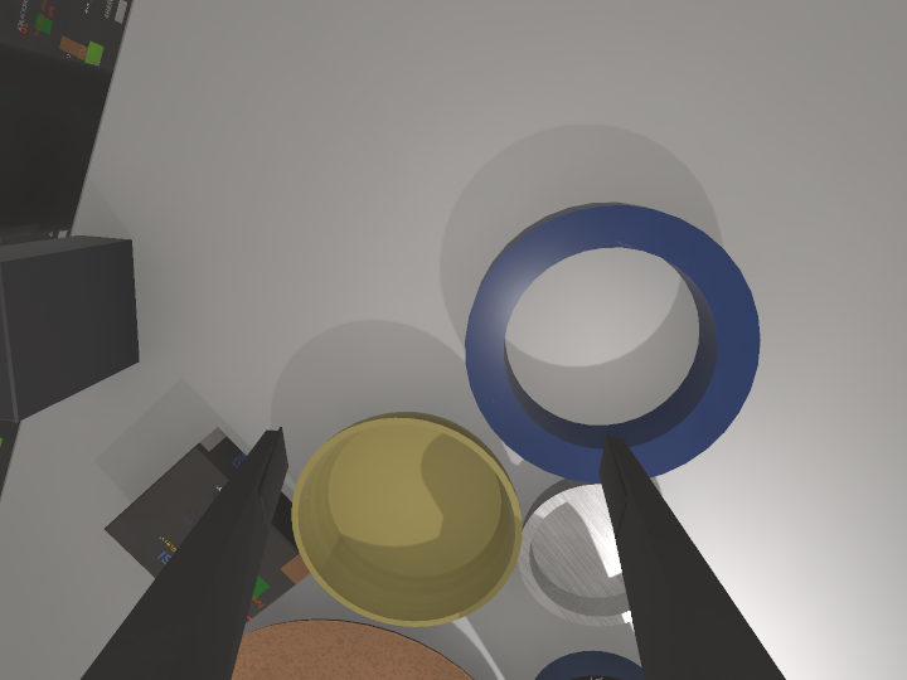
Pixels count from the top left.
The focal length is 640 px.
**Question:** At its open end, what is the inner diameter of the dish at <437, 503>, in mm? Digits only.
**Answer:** 87

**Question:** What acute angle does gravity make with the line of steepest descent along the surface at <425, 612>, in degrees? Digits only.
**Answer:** 9

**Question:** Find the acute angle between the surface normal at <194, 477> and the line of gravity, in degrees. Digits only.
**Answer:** 0

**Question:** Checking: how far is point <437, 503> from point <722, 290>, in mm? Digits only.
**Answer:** 142

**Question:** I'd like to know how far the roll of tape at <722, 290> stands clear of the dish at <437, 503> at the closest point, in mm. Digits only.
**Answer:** 6

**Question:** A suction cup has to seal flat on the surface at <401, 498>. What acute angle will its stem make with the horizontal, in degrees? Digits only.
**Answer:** 90

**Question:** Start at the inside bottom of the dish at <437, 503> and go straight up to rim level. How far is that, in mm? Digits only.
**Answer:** 22

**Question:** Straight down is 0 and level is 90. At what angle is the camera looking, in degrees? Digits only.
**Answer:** 16

